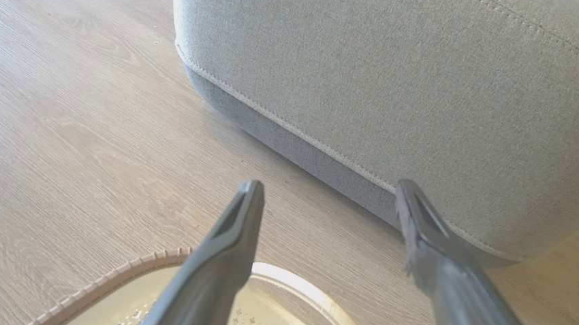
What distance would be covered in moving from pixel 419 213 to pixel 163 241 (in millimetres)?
384

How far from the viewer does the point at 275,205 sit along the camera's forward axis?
0.488 metres

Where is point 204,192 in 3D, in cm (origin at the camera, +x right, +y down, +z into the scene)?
(-11.4, 4.0, 47.8)

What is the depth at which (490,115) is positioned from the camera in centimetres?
28.5

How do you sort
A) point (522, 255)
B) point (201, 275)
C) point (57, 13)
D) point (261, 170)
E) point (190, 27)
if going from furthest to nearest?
point (57, 13) → point (261, 170) → point (190, 27) → point (522, 255) → point (201, 275)

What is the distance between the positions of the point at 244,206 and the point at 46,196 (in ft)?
1.408

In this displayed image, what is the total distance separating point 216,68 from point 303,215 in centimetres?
23.4

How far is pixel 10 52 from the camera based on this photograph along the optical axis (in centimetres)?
58.3

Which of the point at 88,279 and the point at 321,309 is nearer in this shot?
the point at 321,309

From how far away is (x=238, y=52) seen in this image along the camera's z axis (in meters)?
0.414

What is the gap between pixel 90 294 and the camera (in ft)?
0.702

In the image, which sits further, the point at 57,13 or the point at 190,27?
the point at 57,13

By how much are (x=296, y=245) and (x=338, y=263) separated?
6.0 cm

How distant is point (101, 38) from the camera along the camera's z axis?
2.198ft

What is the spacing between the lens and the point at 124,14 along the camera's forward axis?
75.1 centimetres

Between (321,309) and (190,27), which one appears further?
(190,27)

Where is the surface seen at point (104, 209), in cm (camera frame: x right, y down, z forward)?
(-21.8, 5.6, 42.9)

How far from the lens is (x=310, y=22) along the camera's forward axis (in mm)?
345

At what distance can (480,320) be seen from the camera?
0.195ft

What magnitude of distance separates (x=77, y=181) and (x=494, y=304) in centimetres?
48.9

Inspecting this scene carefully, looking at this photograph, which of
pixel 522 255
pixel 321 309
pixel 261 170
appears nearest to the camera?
pixel 321 309

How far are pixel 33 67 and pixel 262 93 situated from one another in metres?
0.404

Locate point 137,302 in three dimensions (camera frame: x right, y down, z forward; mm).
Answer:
(-103, 96, 244)
